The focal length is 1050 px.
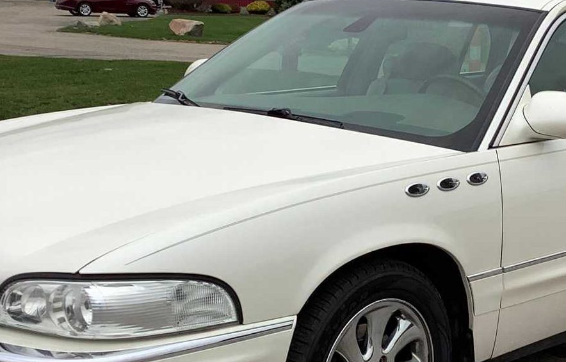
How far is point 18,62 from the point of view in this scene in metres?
18.5

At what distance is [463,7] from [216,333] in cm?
196

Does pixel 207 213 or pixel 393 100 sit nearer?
pixel 207 213

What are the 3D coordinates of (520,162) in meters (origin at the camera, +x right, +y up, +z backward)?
(0.80, 0.06, -3.48)

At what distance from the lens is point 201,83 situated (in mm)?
4393

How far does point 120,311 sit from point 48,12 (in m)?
46.1

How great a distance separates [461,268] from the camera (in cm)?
329

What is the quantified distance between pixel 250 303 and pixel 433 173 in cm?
82

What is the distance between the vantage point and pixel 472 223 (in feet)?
10.8

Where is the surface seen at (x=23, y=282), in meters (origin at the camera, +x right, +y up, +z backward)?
(-0.64, -0.25, -2.64)

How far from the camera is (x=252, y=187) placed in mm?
2981

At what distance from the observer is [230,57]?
4552 millimetres

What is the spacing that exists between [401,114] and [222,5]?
50.3 m

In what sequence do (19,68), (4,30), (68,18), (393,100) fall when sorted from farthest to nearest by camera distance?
1. (68,18)
2. (4,30)
3. (19,68)
4. (393,100)

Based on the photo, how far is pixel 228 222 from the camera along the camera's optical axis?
276 centimetres

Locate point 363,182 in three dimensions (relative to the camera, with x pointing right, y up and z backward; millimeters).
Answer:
(236, -4, -3070)

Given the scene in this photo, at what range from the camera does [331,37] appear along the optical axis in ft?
14.1

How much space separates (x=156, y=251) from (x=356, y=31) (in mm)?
1887

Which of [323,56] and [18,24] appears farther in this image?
[18,24]

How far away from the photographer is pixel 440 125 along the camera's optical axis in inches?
141

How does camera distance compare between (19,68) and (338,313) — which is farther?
(19,68)

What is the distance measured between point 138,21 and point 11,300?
3788 centimetres

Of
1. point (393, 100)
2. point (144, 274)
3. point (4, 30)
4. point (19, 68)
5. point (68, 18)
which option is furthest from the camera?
point (68, 18)
